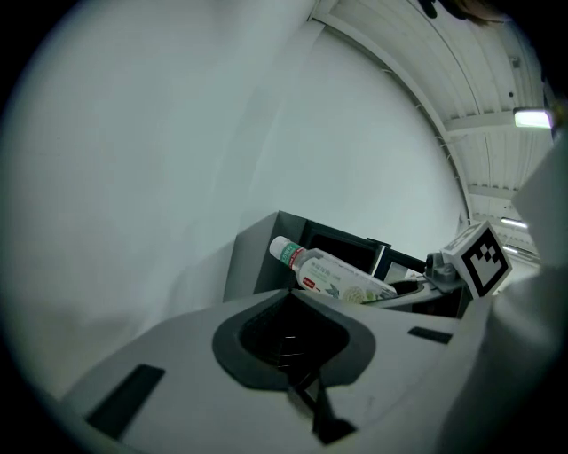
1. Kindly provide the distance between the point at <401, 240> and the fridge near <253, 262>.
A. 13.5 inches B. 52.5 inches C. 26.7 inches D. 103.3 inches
B
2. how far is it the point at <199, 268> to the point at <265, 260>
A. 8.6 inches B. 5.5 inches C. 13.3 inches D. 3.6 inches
C
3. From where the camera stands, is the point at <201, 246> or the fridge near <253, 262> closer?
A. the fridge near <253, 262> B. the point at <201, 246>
B
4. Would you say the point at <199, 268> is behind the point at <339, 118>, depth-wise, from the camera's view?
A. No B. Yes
A
